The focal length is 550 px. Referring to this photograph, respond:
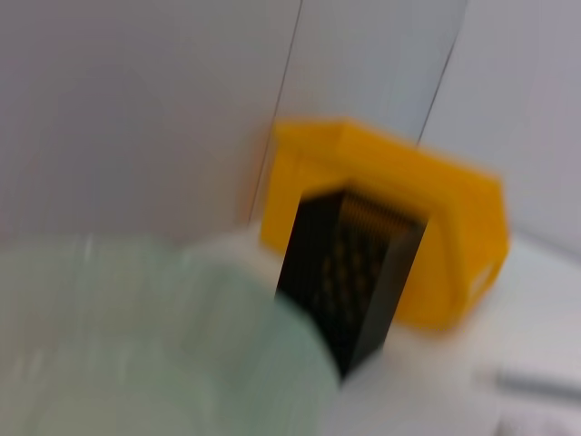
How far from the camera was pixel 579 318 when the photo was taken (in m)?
0.591

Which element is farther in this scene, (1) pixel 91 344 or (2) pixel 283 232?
(2) pixel 283 232

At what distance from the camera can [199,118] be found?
0.461 m

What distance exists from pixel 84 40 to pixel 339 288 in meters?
0.230

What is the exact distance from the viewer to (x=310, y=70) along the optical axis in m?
0.562

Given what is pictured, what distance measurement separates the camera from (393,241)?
1.165 feet

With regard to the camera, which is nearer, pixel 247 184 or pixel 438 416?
pixel 438 416

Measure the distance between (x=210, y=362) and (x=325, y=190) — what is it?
0.480 feet

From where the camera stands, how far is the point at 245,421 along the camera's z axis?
0.322 metres

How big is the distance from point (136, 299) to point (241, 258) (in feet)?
0.534

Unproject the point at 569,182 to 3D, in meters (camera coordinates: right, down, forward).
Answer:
(0.390, -0.053, 0.764)

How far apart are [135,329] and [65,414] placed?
0.243 ft

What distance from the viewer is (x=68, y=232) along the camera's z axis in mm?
404

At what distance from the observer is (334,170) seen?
48.2 centimetres

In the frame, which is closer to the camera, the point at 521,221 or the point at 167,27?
the point at 167,27

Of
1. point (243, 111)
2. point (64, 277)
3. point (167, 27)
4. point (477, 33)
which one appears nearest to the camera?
point (64, 277)

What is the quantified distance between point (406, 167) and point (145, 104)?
280mm

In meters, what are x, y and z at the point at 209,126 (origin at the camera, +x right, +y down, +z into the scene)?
(-0.064, -0.081, 0.476)

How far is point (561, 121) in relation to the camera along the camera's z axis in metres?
0.758

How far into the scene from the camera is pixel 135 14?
0.373 m

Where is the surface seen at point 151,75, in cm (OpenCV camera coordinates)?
(-9.7, -10.5, 40.4)

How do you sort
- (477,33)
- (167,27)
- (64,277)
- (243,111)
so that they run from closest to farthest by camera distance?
(64,277), (167,27), (243,111), (477,33)

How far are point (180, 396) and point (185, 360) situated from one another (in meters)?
0.030
